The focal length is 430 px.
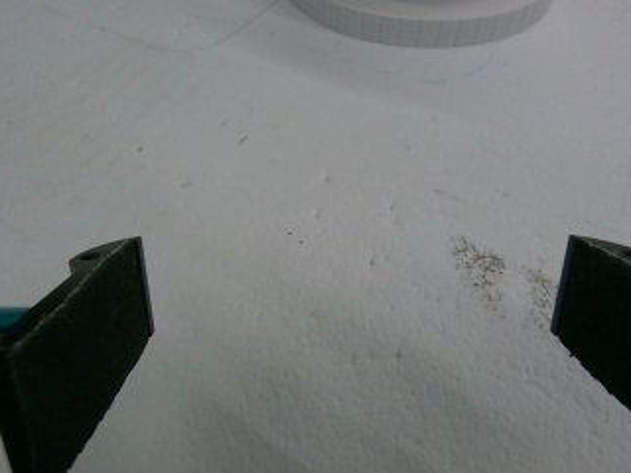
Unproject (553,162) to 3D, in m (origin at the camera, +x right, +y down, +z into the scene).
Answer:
(0.098, -0.030, 0.178)

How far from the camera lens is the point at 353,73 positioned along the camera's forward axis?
21.3cm

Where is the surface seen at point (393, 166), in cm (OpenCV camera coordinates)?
(3.2, -2.9, 17.6)

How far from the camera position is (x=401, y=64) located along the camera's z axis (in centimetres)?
21.7

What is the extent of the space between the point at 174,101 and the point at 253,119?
0.040 metres

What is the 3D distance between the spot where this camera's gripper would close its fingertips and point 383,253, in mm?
43

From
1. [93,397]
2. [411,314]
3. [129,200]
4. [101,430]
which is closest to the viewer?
[93,397]

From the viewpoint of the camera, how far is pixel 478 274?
14.7 cm

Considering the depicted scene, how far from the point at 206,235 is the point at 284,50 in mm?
123

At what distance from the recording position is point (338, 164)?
6.95 inches

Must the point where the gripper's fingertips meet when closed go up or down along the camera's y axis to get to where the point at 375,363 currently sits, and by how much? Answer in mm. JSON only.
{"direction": "down", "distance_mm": 32}

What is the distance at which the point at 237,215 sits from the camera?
0.528ft

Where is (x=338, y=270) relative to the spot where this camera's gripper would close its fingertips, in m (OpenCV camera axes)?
(0.002, 0.005, 0.035)

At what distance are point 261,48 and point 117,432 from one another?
0.191 meters

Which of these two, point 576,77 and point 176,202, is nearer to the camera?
point 176,202

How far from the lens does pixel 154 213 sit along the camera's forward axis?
160 millimetres

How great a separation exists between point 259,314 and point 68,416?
78 mm

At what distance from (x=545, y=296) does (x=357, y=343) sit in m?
0.065

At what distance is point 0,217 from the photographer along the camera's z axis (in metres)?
0.159

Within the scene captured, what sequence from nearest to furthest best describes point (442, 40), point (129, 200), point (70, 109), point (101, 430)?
point (101, 430)
point (129, 200)
point (70, 109)
point (442, 40)

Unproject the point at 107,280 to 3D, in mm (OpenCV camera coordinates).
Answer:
(-36, 8, 73)

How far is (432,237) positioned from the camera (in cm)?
15.6

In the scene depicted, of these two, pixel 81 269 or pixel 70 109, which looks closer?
pixel 81 269

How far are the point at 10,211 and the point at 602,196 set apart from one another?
0.228 meters

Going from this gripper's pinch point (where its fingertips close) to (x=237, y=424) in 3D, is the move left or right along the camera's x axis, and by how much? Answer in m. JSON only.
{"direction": "left", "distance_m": 0.028}

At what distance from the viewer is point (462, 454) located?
0.377 ft

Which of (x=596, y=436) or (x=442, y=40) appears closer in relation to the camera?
(x=596, y=436)
